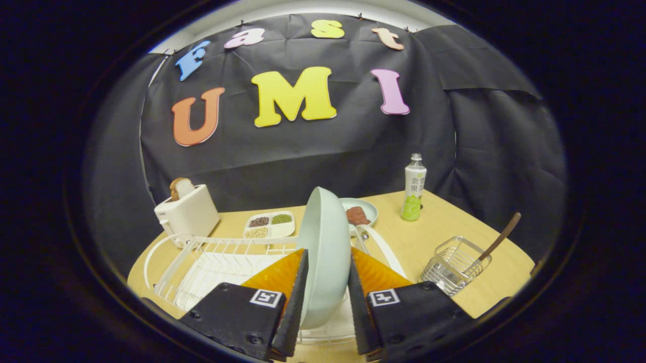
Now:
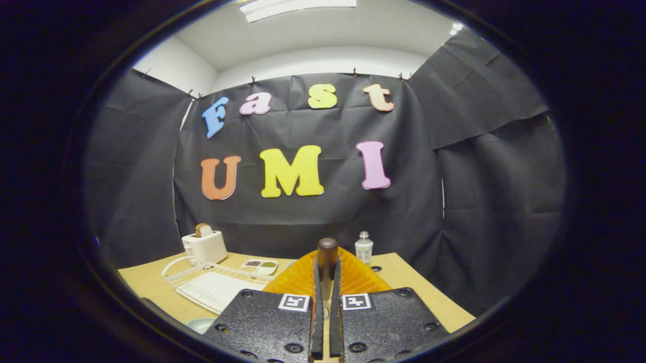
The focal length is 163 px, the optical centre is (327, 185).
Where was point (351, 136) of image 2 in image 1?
[362, 64]
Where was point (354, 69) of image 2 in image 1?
[360, 14]
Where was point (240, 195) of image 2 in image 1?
[226, 131]
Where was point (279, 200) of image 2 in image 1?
[280, 129]
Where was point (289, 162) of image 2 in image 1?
[292, 83]
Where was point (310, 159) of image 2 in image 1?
[318, 80]
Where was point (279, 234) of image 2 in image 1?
[283, 174]
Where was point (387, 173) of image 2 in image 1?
[405, 101]
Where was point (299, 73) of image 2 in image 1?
[298, 12]
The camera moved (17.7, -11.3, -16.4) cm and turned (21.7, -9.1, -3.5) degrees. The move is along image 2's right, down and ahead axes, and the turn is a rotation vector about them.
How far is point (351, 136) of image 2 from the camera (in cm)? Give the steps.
Match in image 1: (362, 64)
Lens distortion: too large to triangulate
Estimated depth ≈ 89.4 cm
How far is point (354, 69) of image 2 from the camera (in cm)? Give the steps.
Match in image 1: (360, 14)
Lens distortion: too large to triangulate
Estimated depth ≈ 94.0 cm
